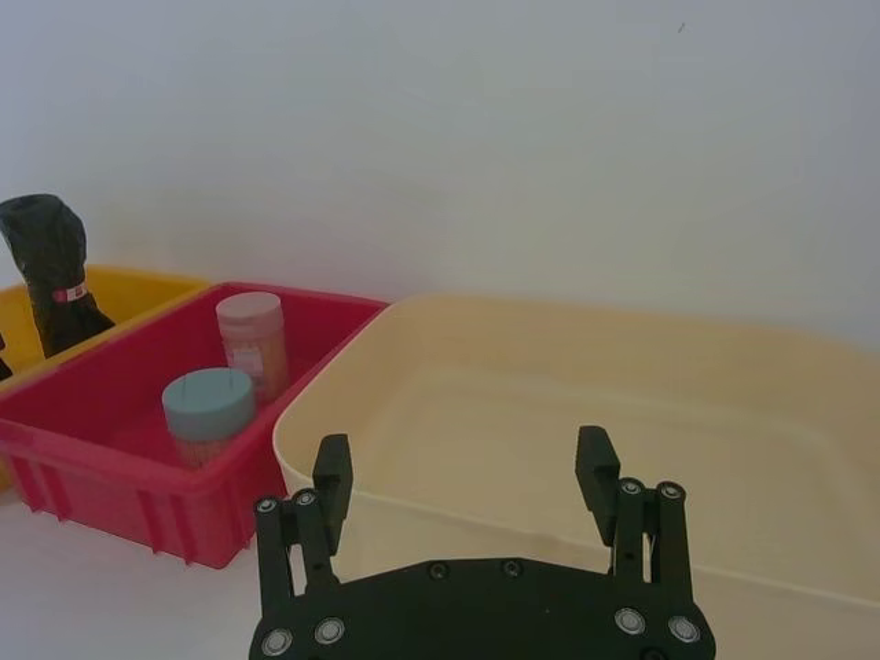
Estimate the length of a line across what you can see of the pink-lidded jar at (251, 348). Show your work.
Real span: about 4.5 cm
Edges: (226, 353), (284, 342)
Apparent span = sqrt((284 - 226)^2 + (353 - 342)^2) = 59 px
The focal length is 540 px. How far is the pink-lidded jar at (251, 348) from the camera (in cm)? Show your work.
Depth = focal length * real span / apparent span = 540 * 4.5 / 59 = 41.2 cm
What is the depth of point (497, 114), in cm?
40.4
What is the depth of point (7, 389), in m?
0.334
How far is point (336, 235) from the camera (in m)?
0.482
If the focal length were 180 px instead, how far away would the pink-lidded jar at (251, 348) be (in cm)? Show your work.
Depth = focal length * real span / apparent span = 180 * 4.5 / 59 = 13.7 cm
